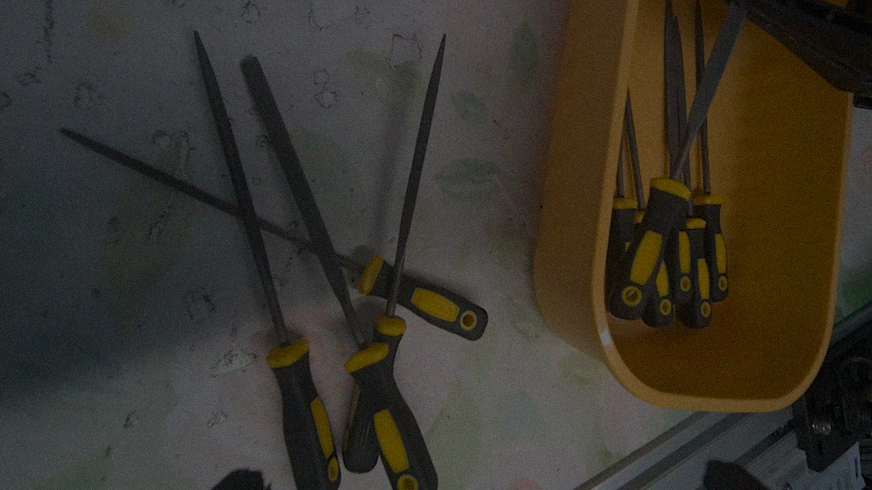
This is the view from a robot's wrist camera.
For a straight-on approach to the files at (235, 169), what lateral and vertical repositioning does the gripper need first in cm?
Left 9.5 cm and up 2.0 cm.
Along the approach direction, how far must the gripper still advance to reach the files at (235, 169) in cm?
About 9.9 cm.
